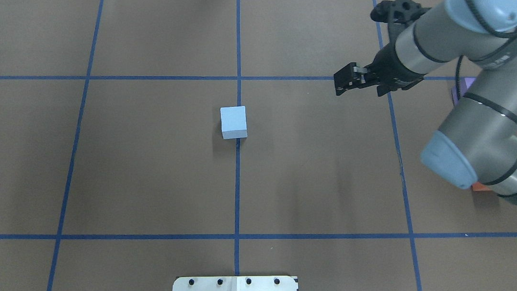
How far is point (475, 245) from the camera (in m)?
0.76
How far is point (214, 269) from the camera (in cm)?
73.4
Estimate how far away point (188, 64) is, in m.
0.91
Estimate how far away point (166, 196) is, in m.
0.79
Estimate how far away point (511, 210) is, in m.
0.79
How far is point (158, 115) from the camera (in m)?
0.86
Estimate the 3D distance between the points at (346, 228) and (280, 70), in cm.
42.8
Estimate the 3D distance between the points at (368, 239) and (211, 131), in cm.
44.7
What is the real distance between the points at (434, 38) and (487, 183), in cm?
41.9
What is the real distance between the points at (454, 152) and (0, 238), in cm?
108.4
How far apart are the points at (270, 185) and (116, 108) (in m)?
0.44
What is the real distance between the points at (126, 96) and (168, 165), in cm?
22.4
